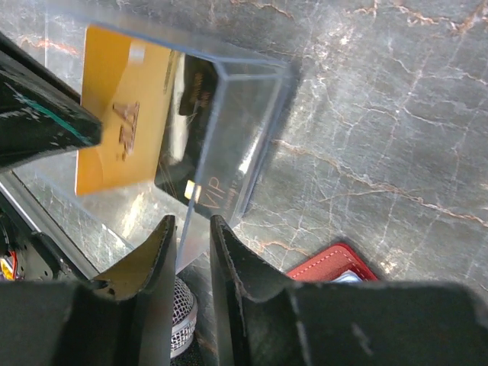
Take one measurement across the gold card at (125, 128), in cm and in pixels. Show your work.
Physical size ≈ 8.4 cm
Endpoints: (121, 186), (132, 37)
Apparent size = √((132 - 121)² + (186 - 37)²) = 149 px
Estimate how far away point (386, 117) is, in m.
0.134
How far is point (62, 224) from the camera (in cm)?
31.8
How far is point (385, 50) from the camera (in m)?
0.128
